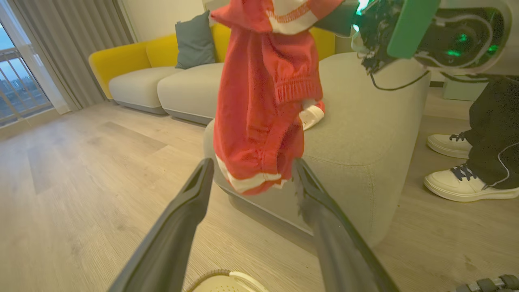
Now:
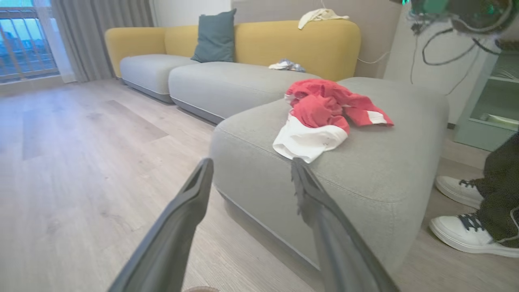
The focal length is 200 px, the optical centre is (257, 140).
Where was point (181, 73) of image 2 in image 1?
[168, 83]
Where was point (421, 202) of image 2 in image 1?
[398, 160]
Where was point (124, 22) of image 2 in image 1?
[104, 43]
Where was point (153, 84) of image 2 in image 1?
[143, 99]
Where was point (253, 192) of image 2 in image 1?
hidden
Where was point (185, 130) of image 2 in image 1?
[182, 137]
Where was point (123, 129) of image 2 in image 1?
[124, 147]
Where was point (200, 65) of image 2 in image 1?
[184, 71]
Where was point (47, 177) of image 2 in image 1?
[62, 204]
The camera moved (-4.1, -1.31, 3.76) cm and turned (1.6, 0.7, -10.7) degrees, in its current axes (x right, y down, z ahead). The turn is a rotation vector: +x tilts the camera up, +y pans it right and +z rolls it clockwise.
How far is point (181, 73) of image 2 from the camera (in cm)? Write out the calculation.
Match in image 1: (168, 83)
Lens distortion: small
Without the rotation = (168, 83) rotated by (-1.6, -0.7, 10.7) degrees = (177, 73)
Disparity in x = 177 - 181 = -4 px, too small to triangulate
Depth by eye ~ 150.1 cm
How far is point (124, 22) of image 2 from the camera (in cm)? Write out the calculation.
Match in image 1: (104, 43)
Lens distortion: too large to triangulate
Depth by eye ~ 293.1 cm
